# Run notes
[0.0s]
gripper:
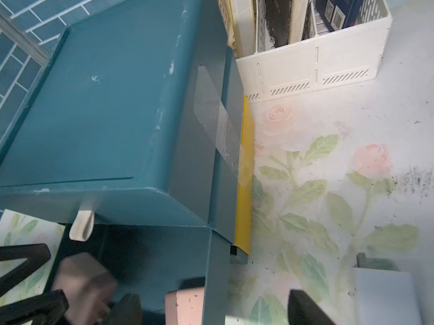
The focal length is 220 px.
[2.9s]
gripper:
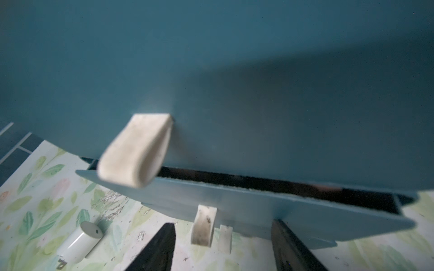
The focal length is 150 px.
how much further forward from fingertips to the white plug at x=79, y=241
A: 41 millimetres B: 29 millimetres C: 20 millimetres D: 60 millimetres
D
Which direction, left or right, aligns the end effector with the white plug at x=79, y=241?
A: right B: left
B
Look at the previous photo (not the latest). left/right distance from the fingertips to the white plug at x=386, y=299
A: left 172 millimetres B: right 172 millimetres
B
